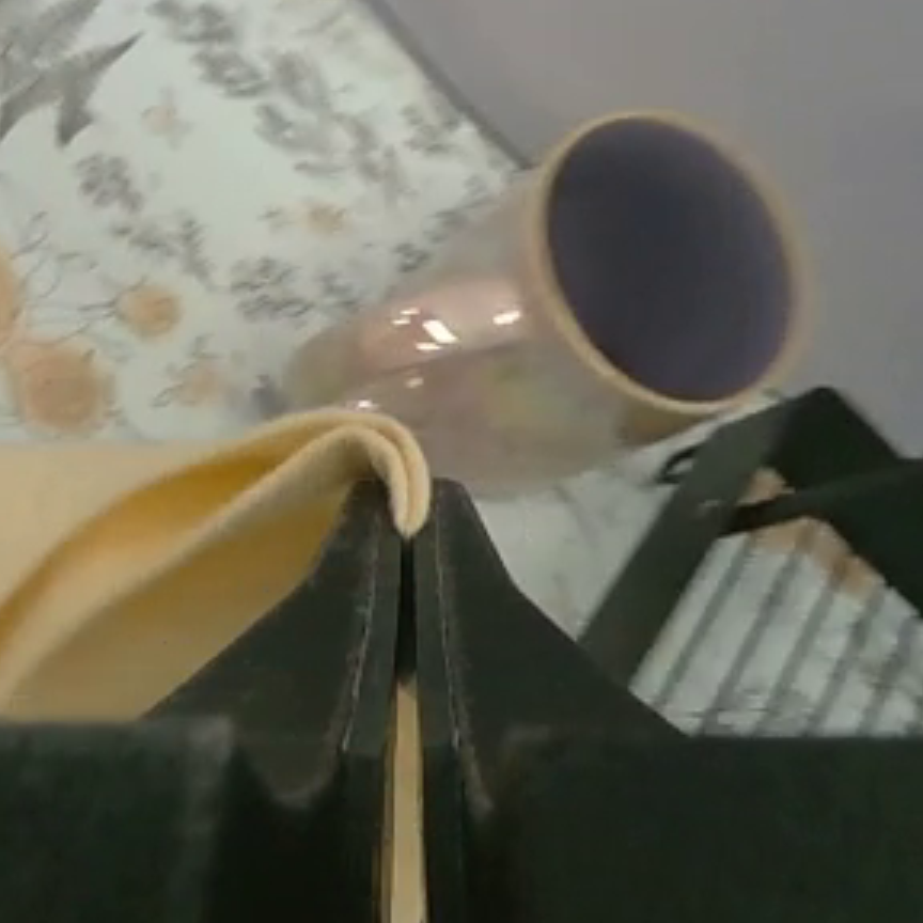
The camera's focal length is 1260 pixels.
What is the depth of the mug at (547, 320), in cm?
35.0
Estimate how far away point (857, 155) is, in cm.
41.0
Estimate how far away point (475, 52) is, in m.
0.469
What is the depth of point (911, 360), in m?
0.453
